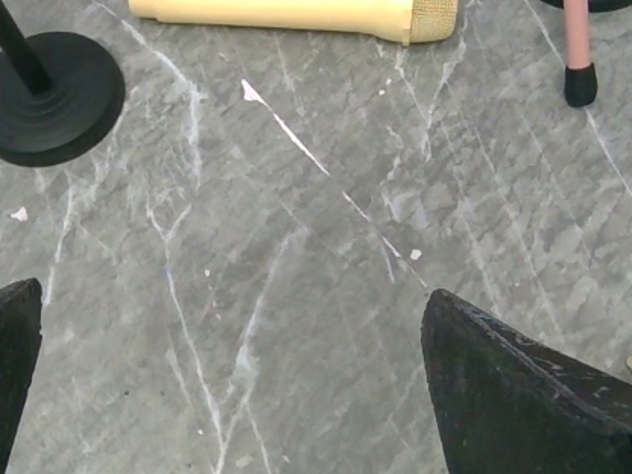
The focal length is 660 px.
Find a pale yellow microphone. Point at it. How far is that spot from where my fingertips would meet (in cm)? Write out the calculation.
Where the fingertips would meet: at (229, 300), depth ≈ 14.9 cm
Pale yellow microphone: at (398, 6), depth ≈ 43.1 cm
Ahead = object depth - fingertip depth = 43.1 - 14.9 = 28.2 cm
Right of the fingertips ≈ 10.0 cm
Down from the fingertips ≈ -16.0 cm
Distance = √(ahead² + right² + down²) = √(28.2² + 10.0² + (-16.0)²) = 33.9 cm
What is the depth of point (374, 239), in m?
0.408
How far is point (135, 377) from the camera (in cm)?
38.5
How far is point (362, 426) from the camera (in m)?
0.361
